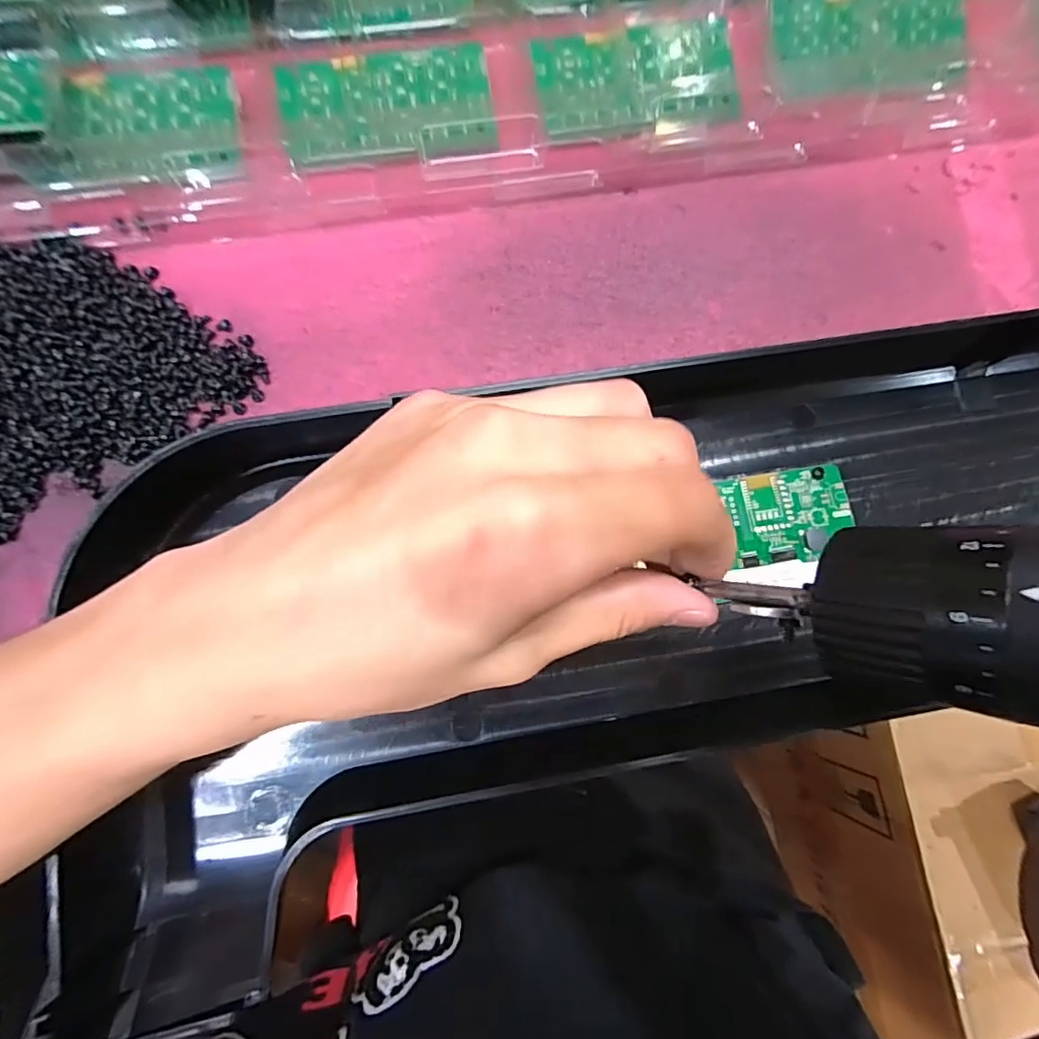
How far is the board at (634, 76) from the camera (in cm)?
25.8
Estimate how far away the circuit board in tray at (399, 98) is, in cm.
25.0
